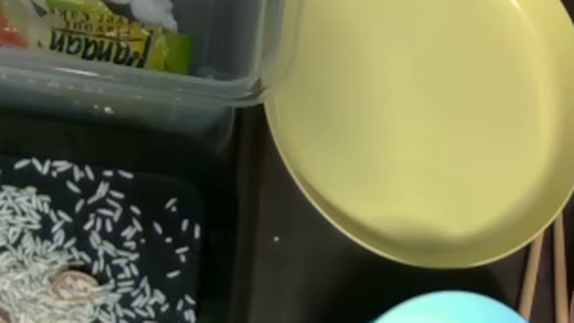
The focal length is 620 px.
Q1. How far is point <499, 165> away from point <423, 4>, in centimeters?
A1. 9.6 cm

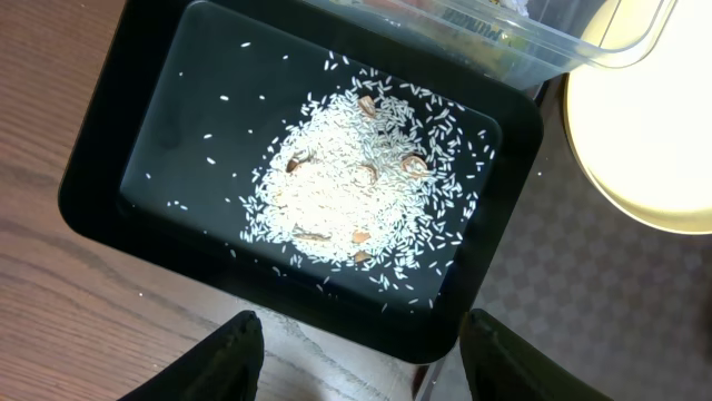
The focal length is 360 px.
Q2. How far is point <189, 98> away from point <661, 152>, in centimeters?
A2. 34.6 cm

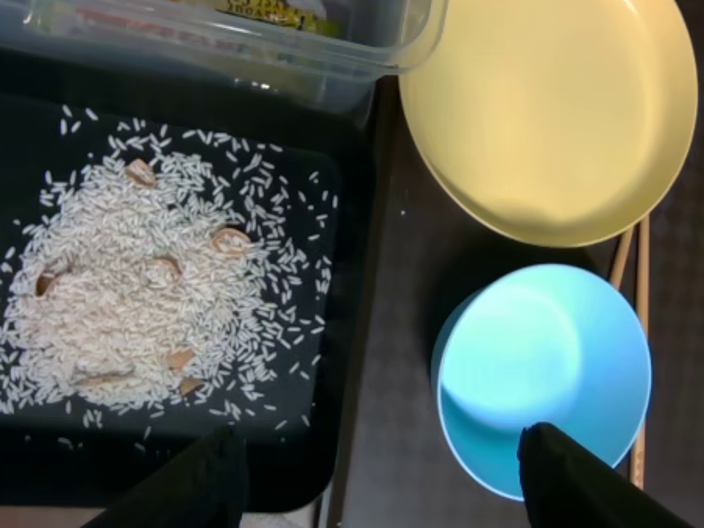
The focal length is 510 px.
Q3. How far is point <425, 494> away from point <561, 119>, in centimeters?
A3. 23.3 cm

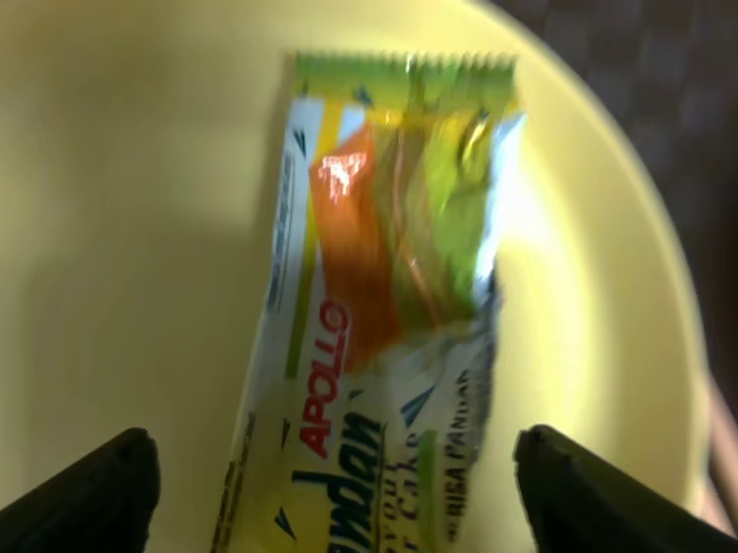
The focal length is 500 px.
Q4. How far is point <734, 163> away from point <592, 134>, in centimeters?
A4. 5.3 cm

